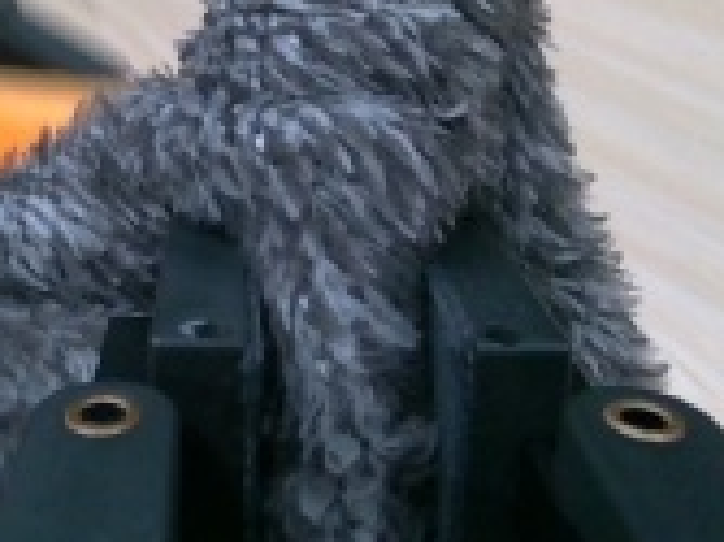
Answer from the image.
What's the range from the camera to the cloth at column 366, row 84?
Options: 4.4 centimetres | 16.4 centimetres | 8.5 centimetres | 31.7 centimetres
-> 8.5 centimetres
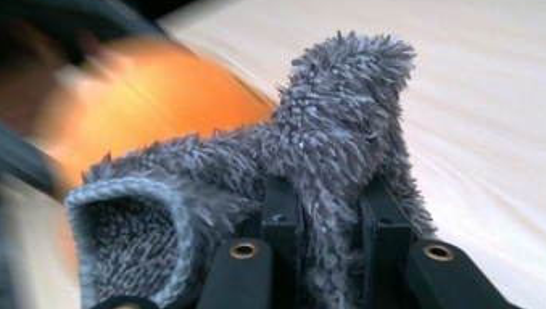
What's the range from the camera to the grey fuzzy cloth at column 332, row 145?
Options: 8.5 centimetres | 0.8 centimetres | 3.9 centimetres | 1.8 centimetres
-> 8.5 centimetres
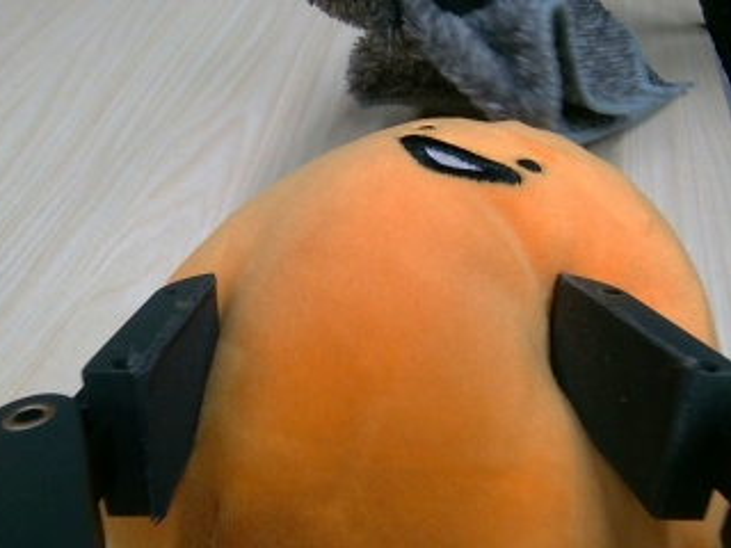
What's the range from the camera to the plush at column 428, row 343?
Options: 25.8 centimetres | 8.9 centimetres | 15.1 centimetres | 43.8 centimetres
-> 8.9 centimetres
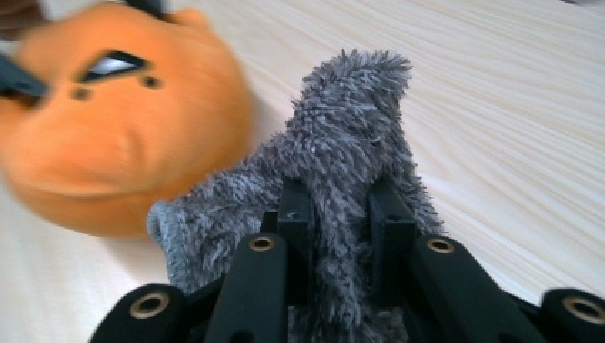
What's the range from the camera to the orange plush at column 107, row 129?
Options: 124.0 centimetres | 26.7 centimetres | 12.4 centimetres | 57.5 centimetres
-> 12.4 centimetres
